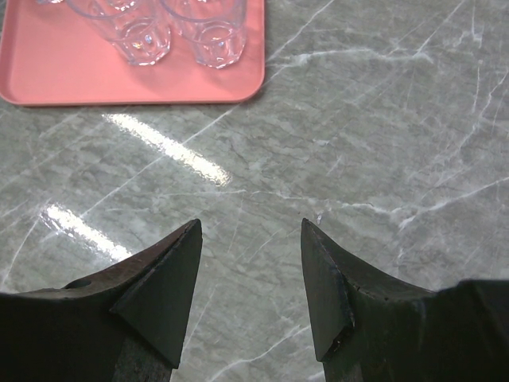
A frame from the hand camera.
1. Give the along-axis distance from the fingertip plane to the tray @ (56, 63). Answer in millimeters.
265
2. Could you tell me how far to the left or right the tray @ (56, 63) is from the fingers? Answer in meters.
left: 0.239
